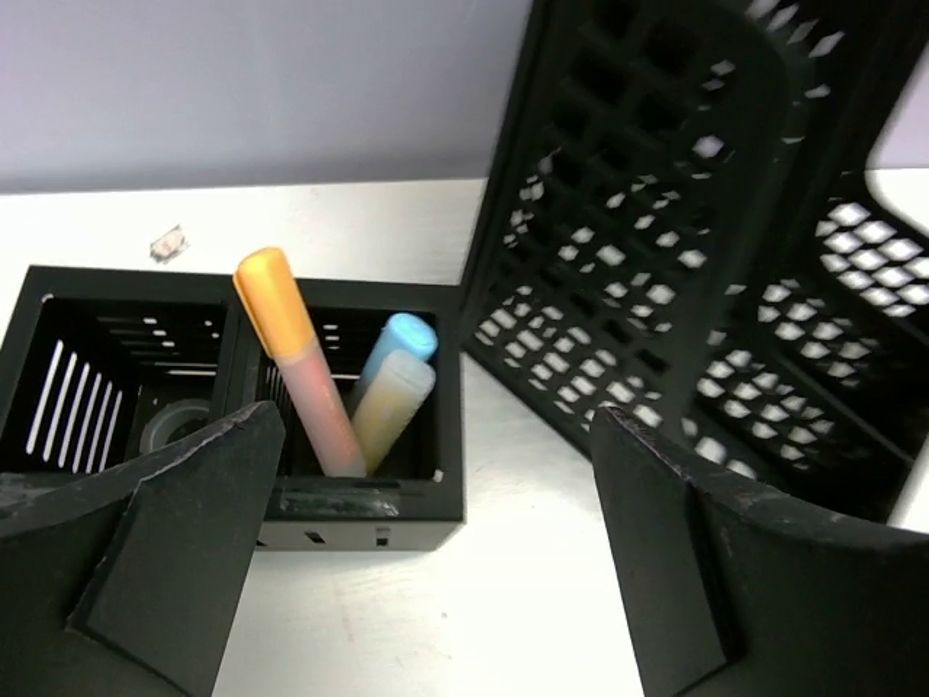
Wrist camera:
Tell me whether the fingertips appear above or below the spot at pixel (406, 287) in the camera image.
Below
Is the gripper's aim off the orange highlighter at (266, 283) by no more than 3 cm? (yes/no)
No
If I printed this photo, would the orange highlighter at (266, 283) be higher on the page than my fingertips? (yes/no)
Yes
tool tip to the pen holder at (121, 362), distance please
22.6 cm
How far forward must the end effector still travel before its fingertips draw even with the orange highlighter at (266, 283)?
7.5 cm
